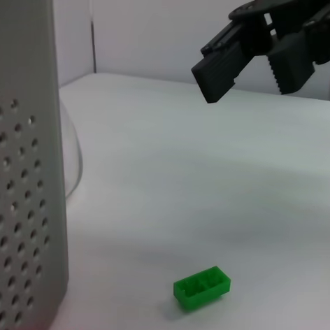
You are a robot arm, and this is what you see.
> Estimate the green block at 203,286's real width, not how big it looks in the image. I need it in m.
0.019 meters
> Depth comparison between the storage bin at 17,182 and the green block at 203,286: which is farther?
the green block
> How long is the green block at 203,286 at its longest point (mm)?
34 millimeters
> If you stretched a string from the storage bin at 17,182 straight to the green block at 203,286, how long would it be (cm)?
12.6 centimeters
